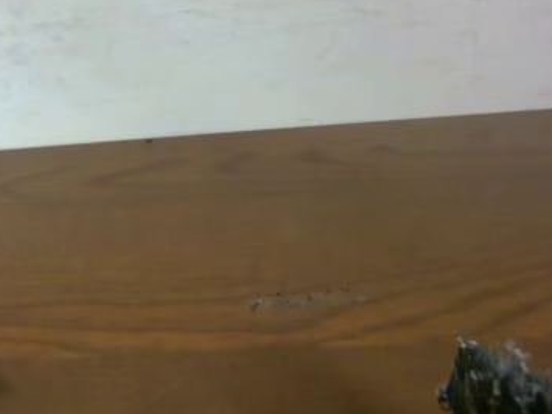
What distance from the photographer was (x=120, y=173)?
52.9 cm

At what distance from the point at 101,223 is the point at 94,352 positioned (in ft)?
0.529

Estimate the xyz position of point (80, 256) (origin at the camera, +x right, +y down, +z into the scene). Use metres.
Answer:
(-0.165, 0.041, 0.404)

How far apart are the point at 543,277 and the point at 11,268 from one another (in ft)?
1.318

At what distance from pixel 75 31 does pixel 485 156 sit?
1.484ft

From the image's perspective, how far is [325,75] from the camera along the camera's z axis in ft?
1.964

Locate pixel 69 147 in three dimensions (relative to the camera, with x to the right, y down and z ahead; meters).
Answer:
(-0.254, -0.074, 0.592)

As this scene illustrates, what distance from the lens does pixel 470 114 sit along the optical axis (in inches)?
25.37

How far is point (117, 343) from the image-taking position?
32.2cm

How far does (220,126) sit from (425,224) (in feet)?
0.905

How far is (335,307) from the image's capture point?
356 mm

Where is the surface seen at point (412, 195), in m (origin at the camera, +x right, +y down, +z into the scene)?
(0.120, -0.010, 0.485)

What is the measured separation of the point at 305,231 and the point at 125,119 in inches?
11.30

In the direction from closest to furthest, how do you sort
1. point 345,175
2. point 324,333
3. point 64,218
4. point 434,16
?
point 324,333 < point 64,218 < point 345,175 < point 434,16

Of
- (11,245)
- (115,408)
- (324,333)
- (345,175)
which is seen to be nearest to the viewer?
(115,408)

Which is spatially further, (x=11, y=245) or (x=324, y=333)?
(x=11, y=245)

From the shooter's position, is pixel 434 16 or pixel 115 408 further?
pixel 434 16

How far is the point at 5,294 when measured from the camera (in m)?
0.359

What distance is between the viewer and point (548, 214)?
0.459m

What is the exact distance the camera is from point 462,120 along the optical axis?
0.632 metres

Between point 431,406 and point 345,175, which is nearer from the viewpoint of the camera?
point 431,406

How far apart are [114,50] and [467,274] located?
421 mm

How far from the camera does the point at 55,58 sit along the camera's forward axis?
0.546 metres
